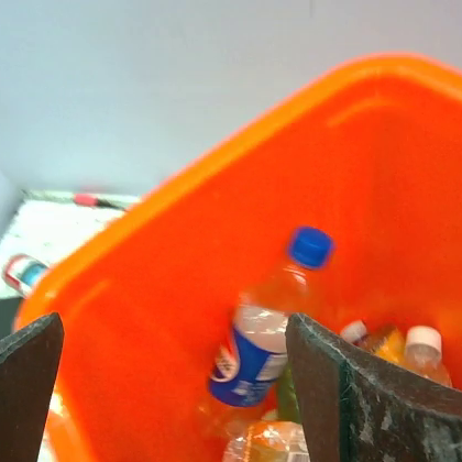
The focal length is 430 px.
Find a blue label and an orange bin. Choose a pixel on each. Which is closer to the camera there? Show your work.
Blue label: pixel (248, 369), depth ≈ 34.5 cm
Orange bin: pixel (399, 154), depth ≈ 29.7 cm
Comparison: 29.7 < 34.5
Answer: orange bin
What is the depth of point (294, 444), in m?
0.320
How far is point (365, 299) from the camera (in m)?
0.438
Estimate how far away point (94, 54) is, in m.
0.548
